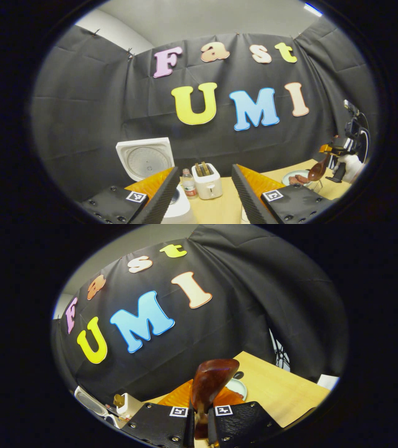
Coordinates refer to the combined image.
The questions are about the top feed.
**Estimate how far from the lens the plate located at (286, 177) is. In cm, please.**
Around 44.5 centimetres.

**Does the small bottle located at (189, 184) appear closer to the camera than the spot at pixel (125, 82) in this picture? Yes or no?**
Yes.

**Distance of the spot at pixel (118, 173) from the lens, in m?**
Around 0.667 metres.

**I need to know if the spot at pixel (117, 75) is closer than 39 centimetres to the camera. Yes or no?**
No.

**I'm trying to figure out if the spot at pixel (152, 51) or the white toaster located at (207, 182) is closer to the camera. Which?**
The white toaster located at (207, 182).

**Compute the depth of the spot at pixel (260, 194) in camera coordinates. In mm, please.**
Around 63 millimetres.

